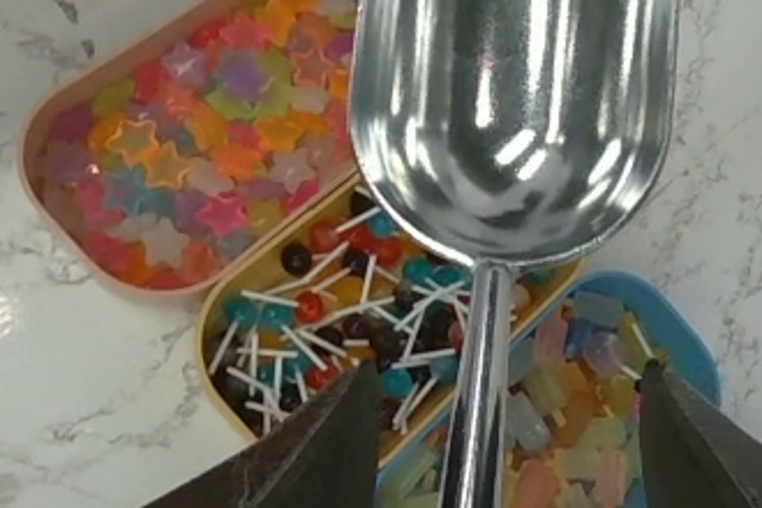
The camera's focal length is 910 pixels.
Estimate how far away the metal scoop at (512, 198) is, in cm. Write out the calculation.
Actual span ≈ 4.8 cm
Opposite edges: (368, 189), (638, 207)
Span in the image = √((638 − 368)² + (207 − 189)²) = 271 px
Distance = focal length × actual span ÷ span in the image = 910 × 4.8 ÷ 271 = 16.1 cm
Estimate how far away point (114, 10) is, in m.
0.419
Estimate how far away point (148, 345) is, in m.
0.393
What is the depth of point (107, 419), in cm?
38.2
